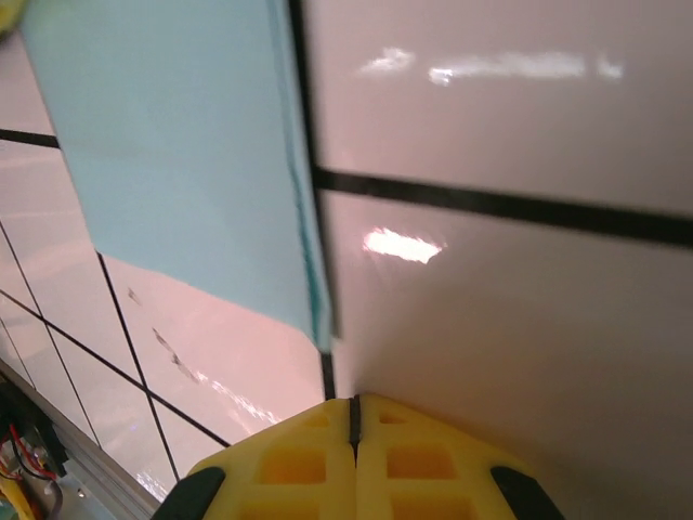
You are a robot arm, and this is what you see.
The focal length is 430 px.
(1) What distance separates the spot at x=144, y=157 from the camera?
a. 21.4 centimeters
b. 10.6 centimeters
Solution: b.
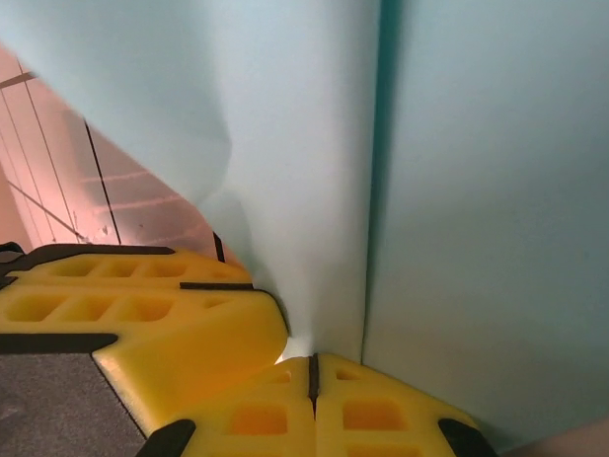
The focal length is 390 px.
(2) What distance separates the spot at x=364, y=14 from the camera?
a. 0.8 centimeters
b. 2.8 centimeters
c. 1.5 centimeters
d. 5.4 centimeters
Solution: d.
